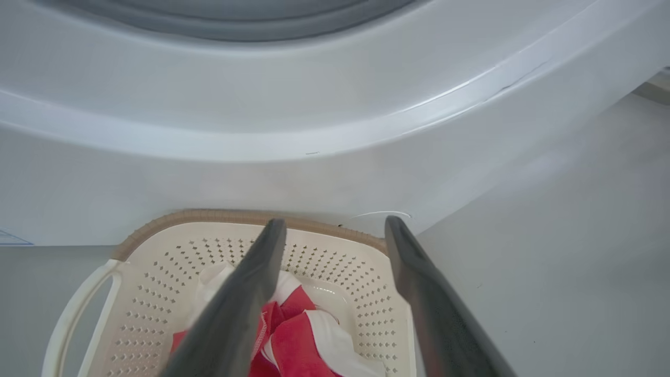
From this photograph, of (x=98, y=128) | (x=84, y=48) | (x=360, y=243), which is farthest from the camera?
(x=360, y=243)

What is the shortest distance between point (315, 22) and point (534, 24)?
0.417 ft

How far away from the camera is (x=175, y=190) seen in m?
0.22

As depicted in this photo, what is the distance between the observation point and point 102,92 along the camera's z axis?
146 millimetres

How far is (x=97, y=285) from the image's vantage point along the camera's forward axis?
0.19m

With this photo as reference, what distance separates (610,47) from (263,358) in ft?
1.32

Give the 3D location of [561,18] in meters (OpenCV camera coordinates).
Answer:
(0.131, -0.096, 0.139)

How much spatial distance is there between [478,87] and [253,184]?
0.19 m

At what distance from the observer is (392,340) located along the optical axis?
27.6 centimetres

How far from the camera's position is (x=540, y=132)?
214mm

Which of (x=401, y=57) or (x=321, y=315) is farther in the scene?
(x=321, y=315)

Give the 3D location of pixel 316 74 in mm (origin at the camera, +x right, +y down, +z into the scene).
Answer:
(-11, -68, 159)

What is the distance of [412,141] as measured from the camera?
0.657 ft

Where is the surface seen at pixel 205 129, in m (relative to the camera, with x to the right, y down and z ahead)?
(-0.094, -0.039, 0.184)

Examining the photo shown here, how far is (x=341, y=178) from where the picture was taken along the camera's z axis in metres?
0.24

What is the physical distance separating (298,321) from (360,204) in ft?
0.50

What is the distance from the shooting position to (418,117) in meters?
0.19

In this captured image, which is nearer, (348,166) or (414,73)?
(414,73)

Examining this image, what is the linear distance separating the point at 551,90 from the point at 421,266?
7.04 inches

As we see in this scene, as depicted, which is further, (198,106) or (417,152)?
(417,152)

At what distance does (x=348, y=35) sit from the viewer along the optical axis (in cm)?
13.9

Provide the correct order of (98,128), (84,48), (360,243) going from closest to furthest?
(84,48) < (98,128) < (360,243)

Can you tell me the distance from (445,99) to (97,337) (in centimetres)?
33.3
